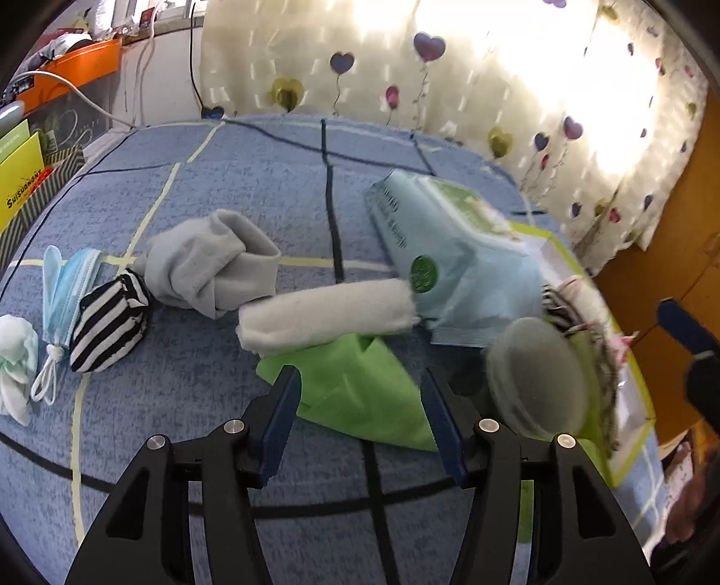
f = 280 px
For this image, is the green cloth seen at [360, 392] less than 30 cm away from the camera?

Yes

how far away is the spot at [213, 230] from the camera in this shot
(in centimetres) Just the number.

12.8

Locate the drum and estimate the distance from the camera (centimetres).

No drum visible

